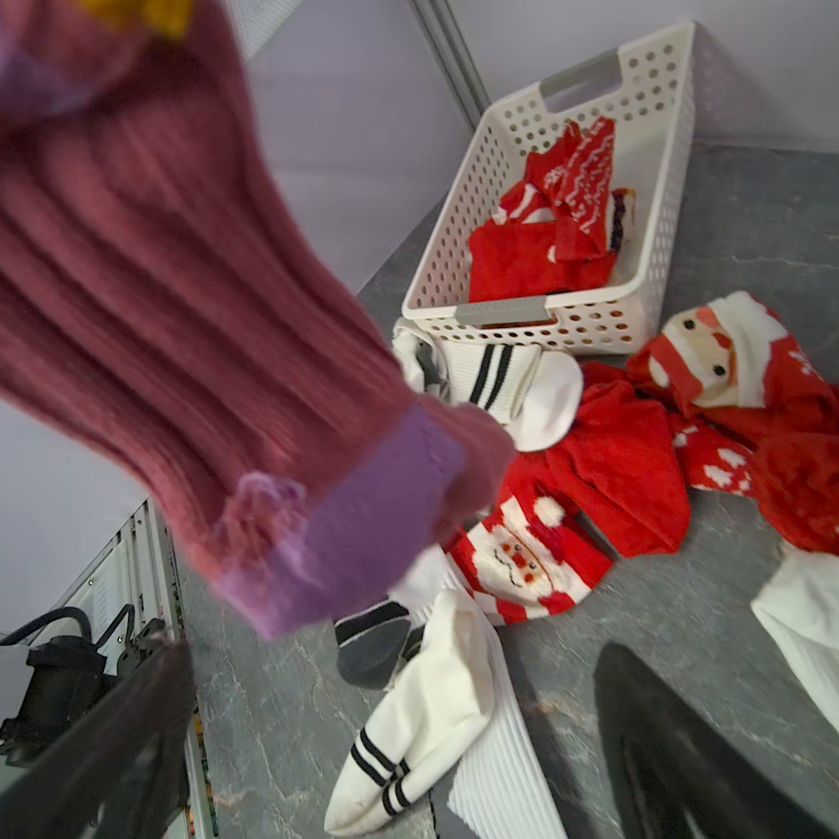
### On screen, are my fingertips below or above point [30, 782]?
above

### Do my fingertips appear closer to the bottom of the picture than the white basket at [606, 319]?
yes

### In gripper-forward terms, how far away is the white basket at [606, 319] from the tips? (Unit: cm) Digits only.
27.4

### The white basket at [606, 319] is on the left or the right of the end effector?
right

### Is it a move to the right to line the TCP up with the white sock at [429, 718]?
yes

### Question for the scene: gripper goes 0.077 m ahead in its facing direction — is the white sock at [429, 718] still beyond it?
yes

